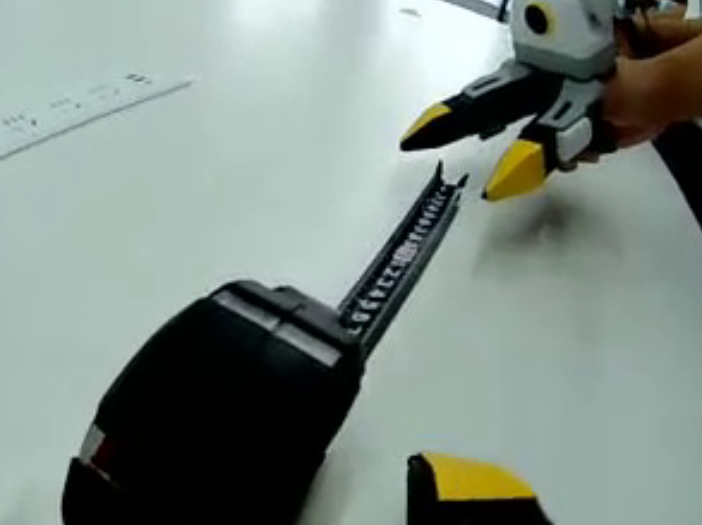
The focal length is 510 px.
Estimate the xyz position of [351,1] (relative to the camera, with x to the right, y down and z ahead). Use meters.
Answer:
(0.028, -0.579, 1.036)

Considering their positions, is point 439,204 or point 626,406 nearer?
point 626,406

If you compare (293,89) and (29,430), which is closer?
(29,430)

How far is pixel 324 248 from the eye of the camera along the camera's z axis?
0.268 meters

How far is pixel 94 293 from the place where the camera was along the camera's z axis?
0.635 ft

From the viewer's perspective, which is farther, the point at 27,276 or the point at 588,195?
the point at 588,195

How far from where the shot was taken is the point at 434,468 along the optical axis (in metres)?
0.108

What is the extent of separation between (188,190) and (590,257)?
29.4 centimetres

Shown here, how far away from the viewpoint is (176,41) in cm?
49.0

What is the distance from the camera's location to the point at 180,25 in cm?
55.1

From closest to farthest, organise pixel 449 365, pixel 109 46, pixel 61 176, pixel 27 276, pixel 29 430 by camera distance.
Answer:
pixel 29 430 → pixel 27 276 → pixel 449 365 → pixel 61 176 → pixel 109 46

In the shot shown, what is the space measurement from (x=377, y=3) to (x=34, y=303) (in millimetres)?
1144

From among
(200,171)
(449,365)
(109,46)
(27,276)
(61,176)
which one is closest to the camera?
(27,276)

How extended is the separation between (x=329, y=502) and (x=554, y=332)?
6.74 inches

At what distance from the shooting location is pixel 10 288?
0.179 m

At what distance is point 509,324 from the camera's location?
26.5 cm

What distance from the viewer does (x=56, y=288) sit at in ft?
0.617

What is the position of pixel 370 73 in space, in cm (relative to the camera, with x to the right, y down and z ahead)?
(3.0, -21.8, 56.5)

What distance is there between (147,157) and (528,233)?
0.879ft

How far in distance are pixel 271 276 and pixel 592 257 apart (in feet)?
0.840

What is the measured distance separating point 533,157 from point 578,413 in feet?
0.506

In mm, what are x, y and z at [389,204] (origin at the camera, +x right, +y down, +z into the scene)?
(25, -36, 325)

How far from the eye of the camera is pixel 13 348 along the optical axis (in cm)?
15.8
